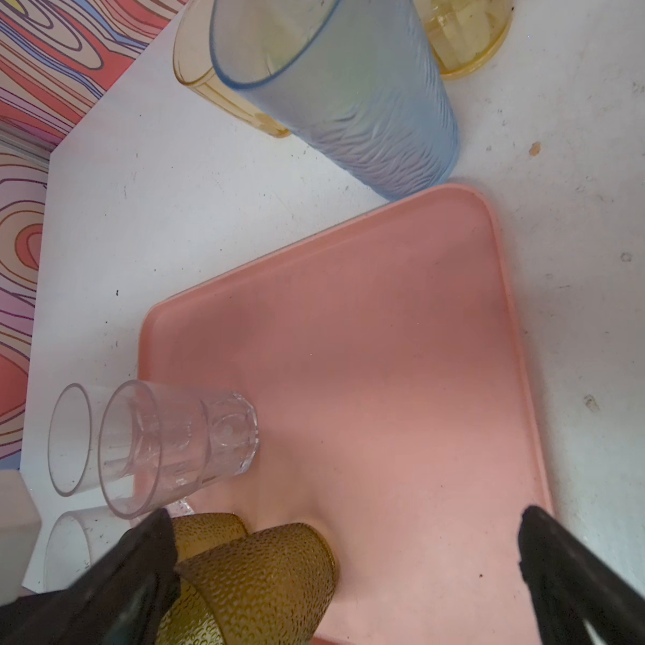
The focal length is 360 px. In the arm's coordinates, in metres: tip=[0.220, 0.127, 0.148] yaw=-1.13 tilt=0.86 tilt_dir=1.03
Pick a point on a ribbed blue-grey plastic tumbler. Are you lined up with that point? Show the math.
Ribbed blue-grey plastic tumbler: at (334, 63)
Going straight down, the gripper lands at: (475, 464)
Gap right in the image: about -0.010 m
Gap up in the image: about 0.146 m
Image right, in the arm's axes = (cos(yaw), sin(yaw)) = (cos(-1.13), sin(-1.13)) = (0.427, -0.904)
Image up, in the arm's axes = (-sin(yaw), cos(yaw)) = (0.904, 0.427)
Move = gap right * image right + gap up * image up = -0.010 * (0.427, -0.904) + 0.146 * (0.904, 0.427) = (0.128, 0.071) m
Goal = tip + move = (0.220, 0.127) + (0.128, 0.071) = (0.348, 0.198) m
Distance to move = sqrt(0.128^2 + 0.071^2) = 0.146 m
Lined up (within 0.02 m)? 0.146 >= 0.02, so no
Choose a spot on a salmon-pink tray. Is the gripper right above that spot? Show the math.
Salmon-pink tray: at (359, 332)
Going straight down, the gripper lands at: (475, 464)
Gap right in the image: about -0.077 m
Gap up in the image: about 0.078 m
Image right, in the arm's axes = (cos(yaw), sin(yaw)) = (cos(-1.13), sin(-1.13)) = (0.427, -0.904)
Image up, in the arm's axes = (-sin(yaw), cos(yaw)) = (0.904, 0.427)
Move = gap right * image right + gap up * image up = -0.077 * (0.427, -0.904) + 0.078 * (0.904, 0.427) = (0.038, 0.103) m
Goal = tip + move = (0.220, 0.127) + (0.038, 0.103) = (0.258, 0.230) m
Distance to move = sqrt(0.038^2 + 0.103^2) = 0.110 m
Lined up (within 0.02 m)? 0.110 >= 0.02, so no
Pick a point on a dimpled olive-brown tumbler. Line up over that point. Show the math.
Dimpled olive-brown tumbler: at (262, 581)
Going straight down, the gripper lands at: (475, 464)
Gap right in the image: about -0.096 m
Gap up in the image: about -0.055 m
Image right, in the arm's axes = (cos(yaw), sin(yaw)) = (cos(-1.13), sin(-1.13)) = (0.427, -0.904)
Image up, in the arm's axes = (-sin(yaw), cos(yaw)) = (0.904, 0.427)
Move = gap right * image right + gap up * image up = -0.096 * (0.427, -0.904) + (-0.055) * (0.904, 0.427) = (-0.091, 0.063) m
Goal = tip + move = (0.220, 0.127) + (-0.091, 0.063) = (0.129, 0.190) m
Distance to move = sqrt((-0.091)^2 + 0.063^2) = 0.111 m
Lined up to begin with (within 0.02 m)? 0.111 >= 0.02, so no
